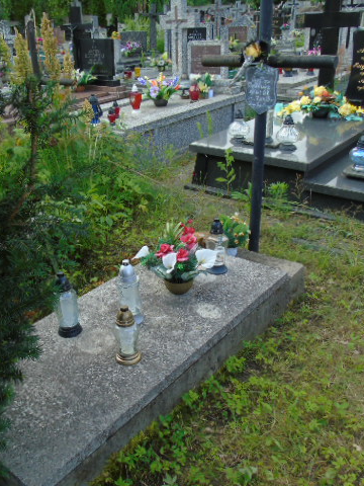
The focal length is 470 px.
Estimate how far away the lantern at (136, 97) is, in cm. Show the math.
Endpoints: (136, 84), (136, 111)
Real size: about 30.0 cm
Size in pixels = 111 - 84 = 27 px
Depth = focal length * real size / size in pixels = 470 * 30.0 / 27 = 522.2 cm
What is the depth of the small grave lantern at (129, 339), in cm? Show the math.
Endpoints: (126, 306), (128, 365)
Real size: about 23.0 cm
Size in pixels = sqrt((128 - 126)^2 + (365 - 306)^2) = 59 px
Depth = focal length * real size / size in pixels = 470 * 23.0 / 59 = 183.2 cm
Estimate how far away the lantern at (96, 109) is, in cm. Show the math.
Endpoints: (93, 94), (97, 123)
Real size: about 29.5 cm
Size in pixels = sqrt((97 - 93)^2 + (123 - 94)^2) = 29 px
Depth = focal length * real size / size in pixels = 470 * 29.5 / 29 = 478.1 cm
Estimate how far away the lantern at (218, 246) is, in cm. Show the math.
Endpoints: (217, 217), (217, 274)
Real size: about 29.4 cm
Size in pixels = 274 - 217 = 57 px
Depth = focal length * real size / size in pixels = 470 * 29.4 / 57 = 242.4 cm
